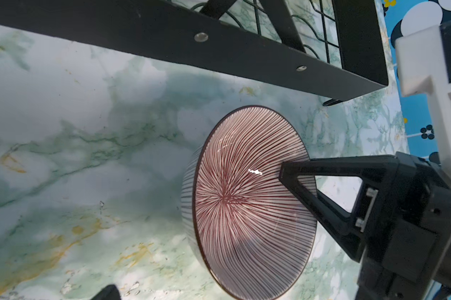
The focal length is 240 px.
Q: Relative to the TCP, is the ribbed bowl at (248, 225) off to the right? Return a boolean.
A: true
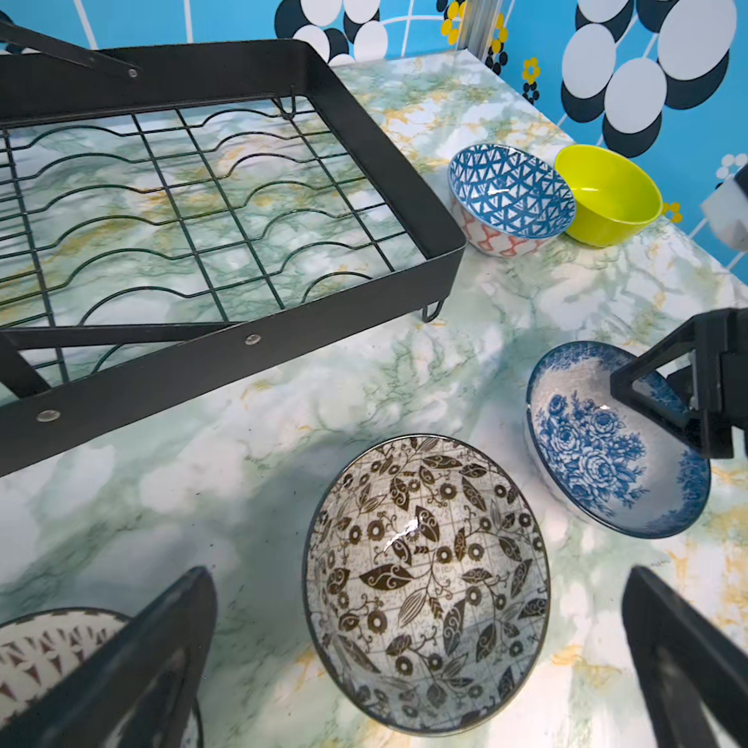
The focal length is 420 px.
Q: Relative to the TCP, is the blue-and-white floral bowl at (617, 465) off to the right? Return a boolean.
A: true
